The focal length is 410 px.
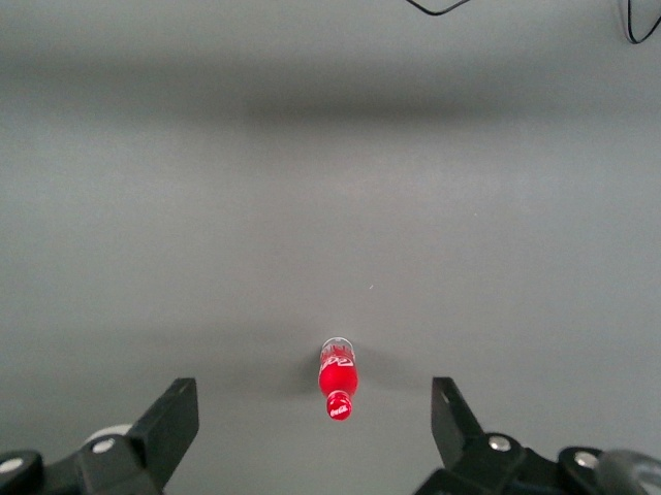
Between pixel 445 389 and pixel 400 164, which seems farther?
pixel 400 164

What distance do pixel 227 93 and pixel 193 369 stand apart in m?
0.43

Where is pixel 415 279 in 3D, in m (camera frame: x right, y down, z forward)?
(0.120, 0.054, 0.627)

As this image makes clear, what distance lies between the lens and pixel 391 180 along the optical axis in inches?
24.22

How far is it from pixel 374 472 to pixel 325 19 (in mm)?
699

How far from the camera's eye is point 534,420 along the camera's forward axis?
0.65m

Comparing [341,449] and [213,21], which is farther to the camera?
[341,449]

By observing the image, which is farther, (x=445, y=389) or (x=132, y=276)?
(x=132, y=276)

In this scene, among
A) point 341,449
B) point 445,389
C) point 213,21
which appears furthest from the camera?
point 341,449

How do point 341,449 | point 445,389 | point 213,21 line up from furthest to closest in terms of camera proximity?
point 341,449, point 213,21, point 445,389

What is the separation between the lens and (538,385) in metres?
0.65

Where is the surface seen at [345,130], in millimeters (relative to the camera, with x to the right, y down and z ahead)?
(13, -170, 610)

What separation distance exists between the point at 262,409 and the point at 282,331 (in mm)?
130

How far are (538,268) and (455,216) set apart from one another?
15.0 cm

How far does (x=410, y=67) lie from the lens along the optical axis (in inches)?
23.69

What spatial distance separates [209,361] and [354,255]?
0.28 m

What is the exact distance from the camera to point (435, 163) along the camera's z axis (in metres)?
0.61

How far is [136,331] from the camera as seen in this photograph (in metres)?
0.63

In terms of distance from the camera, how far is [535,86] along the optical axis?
60.5 centimetres

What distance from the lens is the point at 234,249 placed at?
0.62 metres

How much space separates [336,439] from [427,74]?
57.7 centimetres

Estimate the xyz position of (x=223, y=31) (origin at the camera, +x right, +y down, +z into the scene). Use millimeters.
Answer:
(-163, -307, 593)

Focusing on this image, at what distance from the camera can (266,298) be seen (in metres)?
0.63
